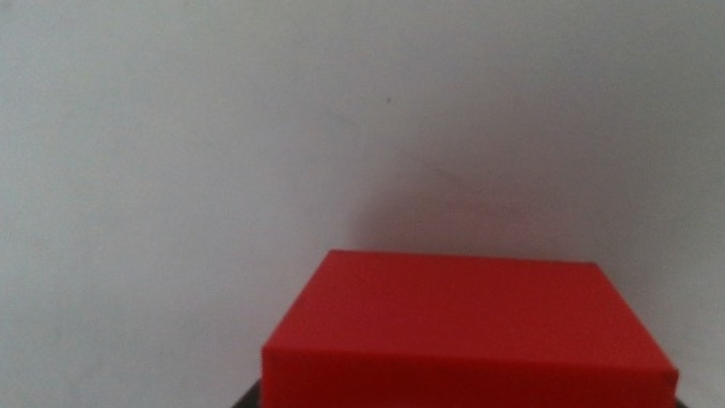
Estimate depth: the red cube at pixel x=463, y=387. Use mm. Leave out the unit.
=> 88
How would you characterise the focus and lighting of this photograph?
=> Slightly blurry and dimly lit
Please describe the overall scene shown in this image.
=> A red, block-like object with flat faces appears at the bottom of the frame. It stands out against a plain, pale surface that fills the rest of the view. The surface has a few faint marks and a soft reddish tint near the object.
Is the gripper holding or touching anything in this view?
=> A red block is close to the camera at the bottom edge, but it is not clear whether the gripper is holding or touching it.
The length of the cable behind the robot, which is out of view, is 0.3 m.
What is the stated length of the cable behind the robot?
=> 0.3 m
